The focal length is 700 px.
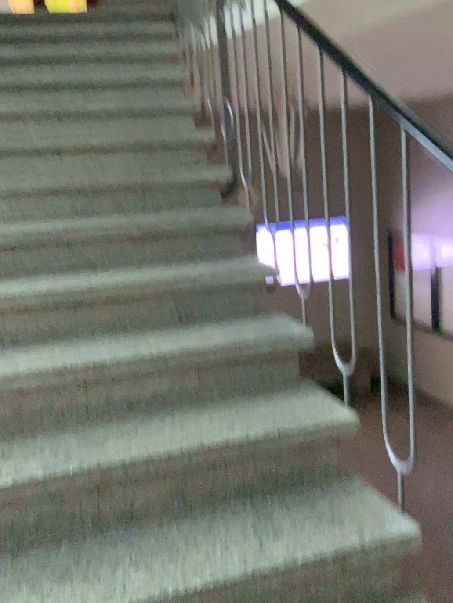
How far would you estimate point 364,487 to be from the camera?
185 cm

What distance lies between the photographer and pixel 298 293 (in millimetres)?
2217

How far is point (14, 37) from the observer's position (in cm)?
418

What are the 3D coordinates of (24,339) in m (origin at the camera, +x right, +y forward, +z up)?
(-0.60, 2.11, -0.11)

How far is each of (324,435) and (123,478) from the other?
51 centimetres

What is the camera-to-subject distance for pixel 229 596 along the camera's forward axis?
1431 mm

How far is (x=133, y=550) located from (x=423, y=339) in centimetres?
79

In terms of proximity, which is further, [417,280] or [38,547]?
[38,547]

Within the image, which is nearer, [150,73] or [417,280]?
[417,280]

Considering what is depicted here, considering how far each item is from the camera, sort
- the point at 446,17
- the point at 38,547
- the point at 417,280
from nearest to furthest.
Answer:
1. the point at 417,280
2. the point at 38,547
3. the point at 446,17

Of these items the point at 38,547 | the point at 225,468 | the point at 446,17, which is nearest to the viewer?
the point at 38,547

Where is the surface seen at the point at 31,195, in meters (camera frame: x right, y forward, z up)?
(-0.75, 2.74, 0.41)

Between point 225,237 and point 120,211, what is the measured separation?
421 millimetres

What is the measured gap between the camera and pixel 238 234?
270 cm

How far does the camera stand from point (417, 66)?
422 centimetres

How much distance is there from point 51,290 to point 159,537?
947 millimetres

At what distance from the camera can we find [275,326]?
2.29 metres

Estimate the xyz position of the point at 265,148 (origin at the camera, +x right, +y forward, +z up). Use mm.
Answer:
(136, 2439, 534)

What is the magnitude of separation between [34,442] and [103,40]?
9.60 ft

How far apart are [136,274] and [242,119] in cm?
72

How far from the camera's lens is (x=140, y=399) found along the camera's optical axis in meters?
1.94

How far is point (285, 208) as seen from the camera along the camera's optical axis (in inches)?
92.1
